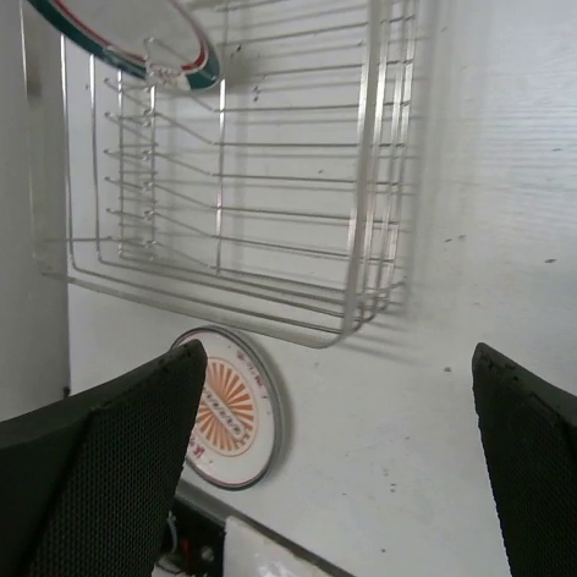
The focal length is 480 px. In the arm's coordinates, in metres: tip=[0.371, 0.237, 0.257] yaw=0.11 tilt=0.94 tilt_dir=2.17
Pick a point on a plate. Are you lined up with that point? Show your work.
Plate: pixel (236, 443)
Going straight down, the gripper lands at: (524, 298)
Gap right in the picture ≈ -0.296 m
Gap up in the picture ≈ -0.175 m
Picture right, in the arm's axes = (cos(yaw), sin(yaw)) = (cos(0.11), sin(0.11)) = (0.994, 0.110)
Picture up, in the arm's axes = (-sin(yaw), cos(yaw)) = (-0.110, 0.994)
Move = gap right * picture right + gap up * picture up = -0.296 * (0.994, 0.110) + (-0.175) * (-0.110, 0.994) = (-0.275, -0.207) m
New position = tip + move = (0.371, 0.237) + (-0.275, -0.207) = (0.096, 0.030) m
Distance to move = sqrt((-0.275)^2 + (-0.207)^2) = 0.344 m
Lined up (within 0.02 m)? 0.344 >= 0.02, so no
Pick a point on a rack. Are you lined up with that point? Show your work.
Rack: pixel (238, 204)
Going straight down, the gripper lands at: (524, 298)
Gap right in the picture ≈ -0.285 m
Gap up in the picture ≈ 0.081 m
Picture right, in the arm's axes = (cos(yaw), sin(yaw)) = (cos(0.11), sin(0.11)) = (0.994, 0.110)
Picture up, in the arm's axes = (-sin(yaw), cos(yaw)) = (-0.110, 0.994)
Move = gap right * picture right + gap up * picture up = -0.285 * (0.994, 0.110) + 0.081 * (-0.110, 0.994) = (-0.292, 0.049) m
New position = tip + move = (0.371, 0.237) + (-0.292, 0.049) = (0.079, 0.286) m
Distance to move = sqrt((-0.292)^2 + 0.049^2) = 0.296 m
Lined up (within 0.02 m)? 0.296 >= 0.02, so no
